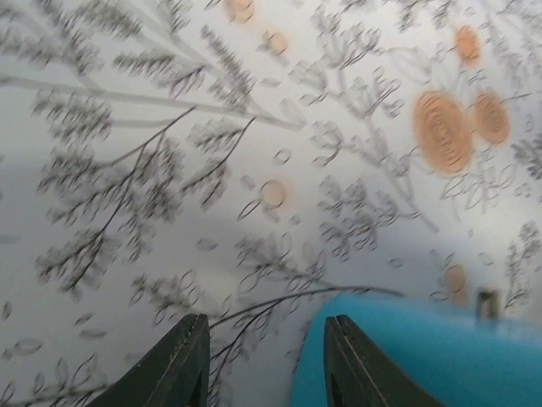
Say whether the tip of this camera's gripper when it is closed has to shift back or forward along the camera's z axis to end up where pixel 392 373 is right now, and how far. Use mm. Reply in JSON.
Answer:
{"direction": "back", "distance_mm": 32}

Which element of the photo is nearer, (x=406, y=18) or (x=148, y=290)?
(x=148, y=290)

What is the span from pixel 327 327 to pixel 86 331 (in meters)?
0.061

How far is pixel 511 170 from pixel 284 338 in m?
0.154

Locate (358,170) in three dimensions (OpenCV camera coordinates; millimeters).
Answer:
(33, -12, 140)

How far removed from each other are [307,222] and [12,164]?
87 mm

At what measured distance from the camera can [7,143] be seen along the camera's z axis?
3.44 inches

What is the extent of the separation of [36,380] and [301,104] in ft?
0.367

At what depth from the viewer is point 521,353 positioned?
0.280 ft

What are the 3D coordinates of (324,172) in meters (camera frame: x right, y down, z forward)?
(0.019, -0.011, 0.133)

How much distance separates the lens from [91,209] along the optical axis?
94 millimetres

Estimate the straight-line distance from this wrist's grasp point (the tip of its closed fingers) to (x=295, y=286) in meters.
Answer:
0.027

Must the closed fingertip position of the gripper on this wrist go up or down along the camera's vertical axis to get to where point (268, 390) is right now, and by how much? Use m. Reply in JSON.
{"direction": "down", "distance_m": 0.022}

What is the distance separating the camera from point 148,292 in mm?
98

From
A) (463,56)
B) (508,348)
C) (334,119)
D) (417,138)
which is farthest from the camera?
(463,56)

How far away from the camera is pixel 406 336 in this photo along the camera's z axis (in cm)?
9.8

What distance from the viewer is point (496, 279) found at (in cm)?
17.2

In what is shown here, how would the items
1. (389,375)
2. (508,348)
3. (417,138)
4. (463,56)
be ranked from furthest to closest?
(463,56) → (417,138) → (508,348) → (389,375)

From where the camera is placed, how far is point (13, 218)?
0.086 meters

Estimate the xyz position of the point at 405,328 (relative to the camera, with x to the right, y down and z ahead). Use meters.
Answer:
(0.036, 0.034, 0.100)

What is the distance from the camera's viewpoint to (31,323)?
3.34 inches

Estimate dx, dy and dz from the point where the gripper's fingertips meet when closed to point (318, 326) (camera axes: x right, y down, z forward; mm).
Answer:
(16, 6, 25)

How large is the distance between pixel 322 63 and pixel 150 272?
9.8cm

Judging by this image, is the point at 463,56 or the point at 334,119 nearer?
the point at 334,119

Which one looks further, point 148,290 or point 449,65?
point 449,65

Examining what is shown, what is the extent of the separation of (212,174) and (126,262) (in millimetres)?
36

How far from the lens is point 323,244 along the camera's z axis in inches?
5.03
